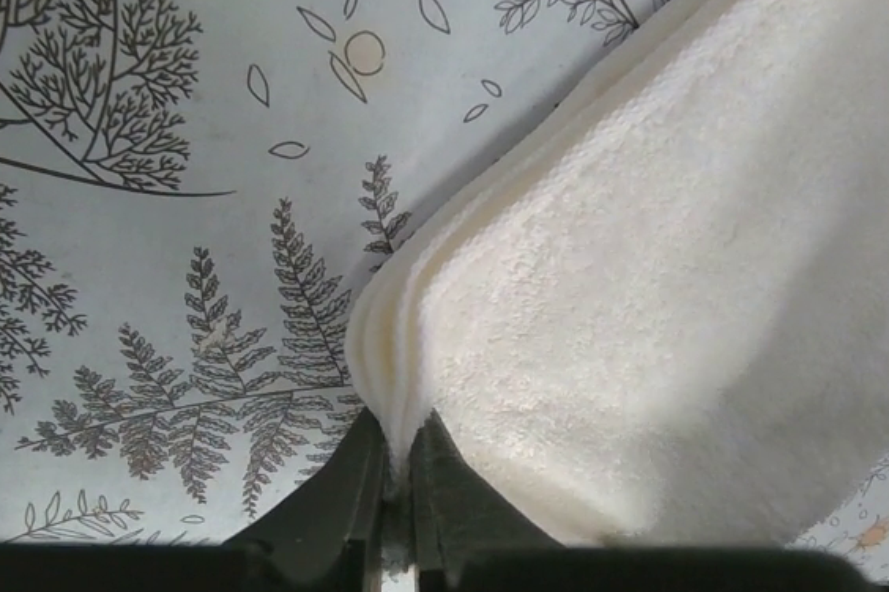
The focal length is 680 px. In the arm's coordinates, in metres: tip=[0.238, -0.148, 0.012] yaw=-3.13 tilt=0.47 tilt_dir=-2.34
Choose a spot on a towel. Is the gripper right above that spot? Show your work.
Towel: at (758, 255)
Spot straight below the gripper: (388, 401)
Gap right in the image ≈ 0.093 m
Gap up in the image ≈ 0.025 m
Image right, in the arm's axes = (cos(yaw), sin(yaw)) = (cos(-3.13), sin(-3.13)) = (-1.000, -0.012)
Image up, in the arm's axes = (-sin(yaw), cos(yaw)) = (0.012, -1.000)
Move = gap right × image right + gap up × image up = 0.093 × (-1.000, -0.012) + 0.025 × (0.012, -1.000) = (-0.093, -0.026) m
New position = tip + move = (0.238, -0.148) + (-0.093, -0.026) = (0.145, -0.174) m
Distance to move = √((-0.093)² + (-0.026)²) = 0.097 m
Lined up (within 0.02 m)? 0.097 ≥ 0.02, so no
